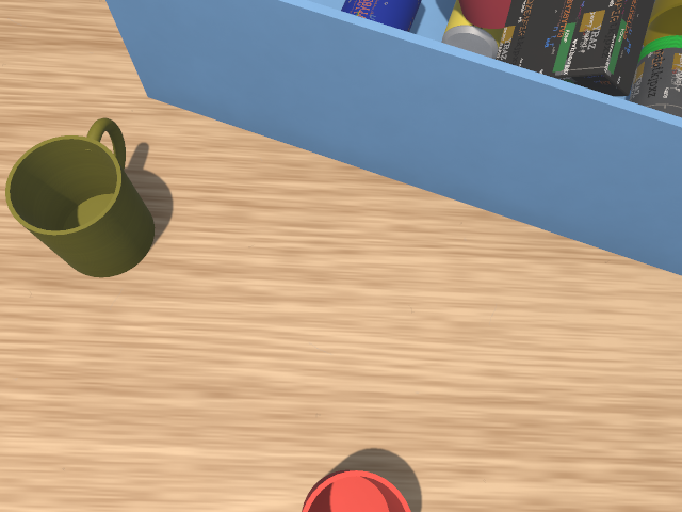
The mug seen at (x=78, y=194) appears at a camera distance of 46.7 cm.
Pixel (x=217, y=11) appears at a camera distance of 38.5 cm.
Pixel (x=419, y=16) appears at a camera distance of 57.4 cm.
